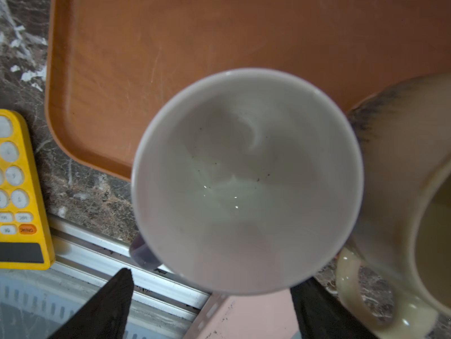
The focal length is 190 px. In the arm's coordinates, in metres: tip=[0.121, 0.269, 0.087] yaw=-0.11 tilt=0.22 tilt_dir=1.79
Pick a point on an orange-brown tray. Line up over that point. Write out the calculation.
Orange-brown tray: pixel (130, 51)
Spot straight below the gripper: (217, 206)
Gap right in the picture ≈ -0.066 m
Gap up in the picture ≈ 0.116 m
Picture right, in the arm's axes = (cos(yaw), sin(yaw)) = (cos(-0.11), sin(-0.11)) = (0.994, -0.110)
Picture up, in the arm's axes = (-sin(yaw), cos(yaw)) = (0.110, 0.994)
Move = gap right × picture right + gap up × picture up = -0.066 × (0.994, -0.110) + 0.116 × (0.110, 0.994) = (-0.053, 0.123) m
Goal = tip + move = (0.121, 0.269) + (-0.053, 0.123) = (0.068, 0.392) m
Length of the move = √((-0.053)² + 0.123²) = 0.134 m
Lined up before moving (within 0.02 m)? 0.134 ≥ 0.02, so no
